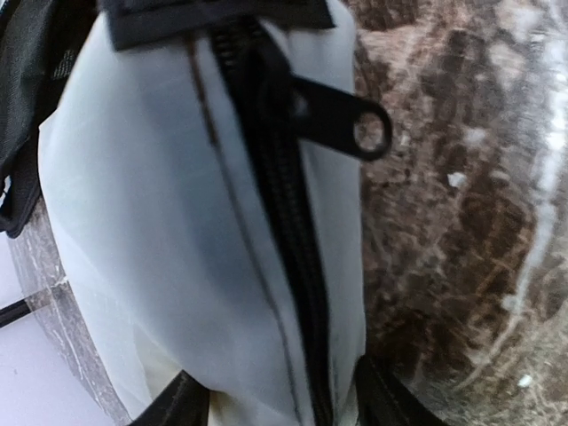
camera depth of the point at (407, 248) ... 3 inches.
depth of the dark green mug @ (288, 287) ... Not in view.
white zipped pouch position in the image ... (161, 223)
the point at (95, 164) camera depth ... 3 inches.
